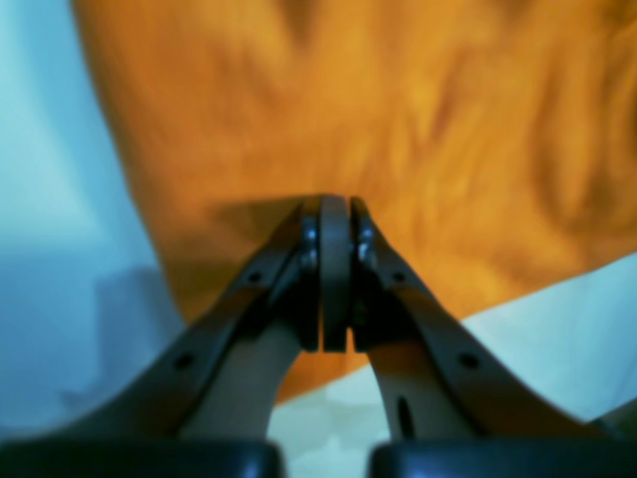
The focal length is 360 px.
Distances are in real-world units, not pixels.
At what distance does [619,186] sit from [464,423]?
15.4 cm

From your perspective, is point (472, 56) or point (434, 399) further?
point (472, 56)

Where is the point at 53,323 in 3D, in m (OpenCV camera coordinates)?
(-0.093, 0.030, 0.130)

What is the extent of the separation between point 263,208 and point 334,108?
0.04m

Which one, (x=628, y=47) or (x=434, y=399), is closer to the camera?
(x=434, y=399)

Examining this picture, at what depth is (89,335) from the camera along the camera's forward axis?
13.2 cm

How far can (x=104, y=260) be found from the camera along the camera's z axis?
5.00 inches

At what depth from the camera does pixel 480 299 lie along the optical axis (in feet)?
0.49

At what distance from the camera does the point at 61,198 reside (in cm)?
12.2

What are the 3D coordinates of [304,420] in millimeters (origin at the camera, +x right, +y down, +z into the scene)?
(-6, 76, 151)

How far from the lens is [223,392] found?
6.4 centimetres

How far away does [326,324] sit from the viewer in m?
0.10

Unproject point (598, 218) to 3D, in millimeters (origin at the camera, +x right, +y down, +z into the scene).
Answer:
(121, -9, 151)

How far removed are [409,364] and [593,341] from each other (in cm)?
14.9

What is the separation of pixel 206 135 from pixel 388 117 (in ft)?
0.21

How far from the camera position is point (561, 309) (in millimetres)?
159

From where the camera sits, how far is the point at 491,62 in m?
0.13

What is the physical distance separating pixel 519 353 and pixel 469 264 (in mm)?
53

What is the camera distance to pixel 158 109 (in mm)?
119

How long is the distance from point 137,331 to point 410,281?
4.06 inches

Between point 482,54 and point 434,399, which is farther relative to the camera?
point 482,54
